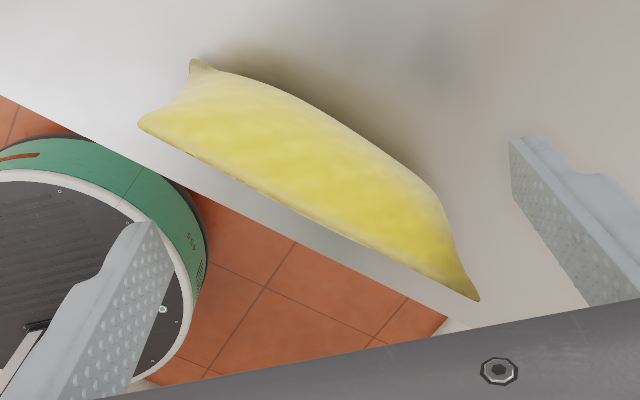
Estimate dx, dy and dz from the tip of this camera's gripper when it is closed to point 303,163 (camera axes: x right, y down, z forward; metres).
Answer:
(-0.008, -0.013, -0.016)

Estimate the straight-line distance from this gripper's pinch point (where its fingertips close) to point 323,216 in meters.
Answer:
0.020

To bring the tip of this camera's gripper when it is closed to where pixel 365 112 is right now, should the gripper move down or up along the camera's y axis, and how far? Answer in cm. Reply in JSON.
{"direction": "up", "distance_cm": 3.6}

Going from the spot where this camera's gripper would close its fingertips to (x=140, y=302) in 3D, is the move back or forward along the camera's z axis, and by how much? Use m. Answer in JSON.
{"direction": "back", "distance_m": 0.020}

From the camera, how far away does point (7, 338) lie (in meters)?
1.155

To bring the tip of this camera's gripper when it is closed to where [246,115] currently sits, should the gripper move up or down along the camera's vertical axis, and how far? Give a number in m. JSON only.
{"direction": "up", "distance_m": 0.026}

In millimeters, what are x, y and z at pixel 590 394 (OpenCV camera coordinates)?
(32, 23, 62)

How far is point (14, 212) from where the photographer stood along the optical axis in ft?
3.290

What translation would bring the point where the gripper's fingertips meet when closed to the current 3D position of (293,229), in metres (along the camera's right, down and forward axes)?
(-0.015, 0.010, 0.061)

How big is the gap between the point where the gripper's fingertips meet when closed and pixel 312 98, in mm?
53

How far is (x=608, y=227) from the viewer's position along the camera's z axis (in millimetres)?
107

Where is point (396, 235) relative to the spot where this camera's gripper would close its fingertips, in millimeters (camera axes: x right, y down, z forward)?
(19, 8, -9)

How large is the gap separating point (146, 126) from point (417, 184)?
0.286 ft

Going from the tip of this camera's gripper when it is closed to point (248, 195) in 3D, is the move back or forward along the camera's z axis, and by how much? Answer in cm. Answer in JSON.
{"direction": "forward", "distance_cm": 5.3}

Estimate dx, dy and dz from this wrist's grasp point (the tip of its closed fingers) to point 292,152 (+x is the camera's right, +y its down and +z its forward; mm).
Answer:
(-11, -16, -16)

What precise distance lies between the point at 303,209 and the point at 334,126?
1.34 inches

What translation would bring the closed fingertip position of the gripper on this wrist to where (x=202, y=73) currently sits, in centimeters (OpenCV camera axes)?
(-4.2, -4.4, 0.6)

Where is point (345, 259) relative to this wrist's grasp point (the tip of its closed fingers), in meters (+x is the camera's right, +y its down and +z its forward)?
(0.008, 0.024, 0.069)

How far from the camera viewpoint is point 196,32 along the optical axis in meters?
0.186

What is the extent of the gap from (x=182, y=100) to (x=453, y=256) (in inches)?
3.70
